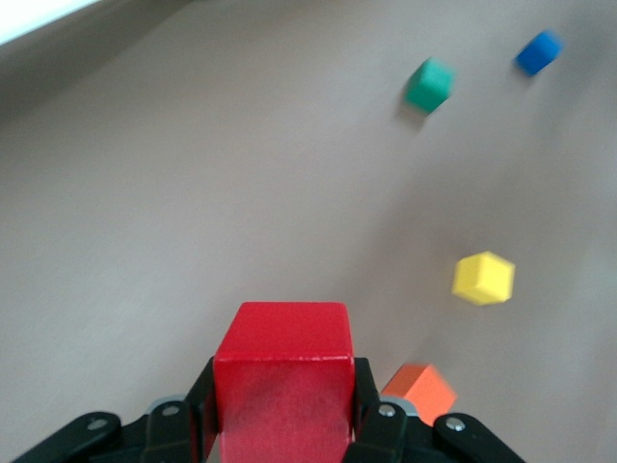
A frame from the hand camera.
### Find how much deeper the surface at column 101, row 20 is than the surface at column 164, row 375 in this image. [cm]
Just about 7.6cm.

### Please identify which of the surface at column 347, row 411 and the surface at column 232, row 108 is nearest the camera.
The nearer one is the surface at column 347, row 411.

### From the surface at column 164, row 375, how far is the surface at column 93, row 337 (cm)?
About 7.4cm apart.

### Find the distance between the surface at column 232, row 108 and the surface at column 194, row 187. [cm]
About 12.0cm, straight-line.

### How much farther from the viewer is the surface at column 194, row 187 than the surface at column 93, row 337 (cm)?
Close to 7.6cm.

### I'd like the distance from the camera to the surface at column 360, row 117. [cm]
Depth: 54.2cm.

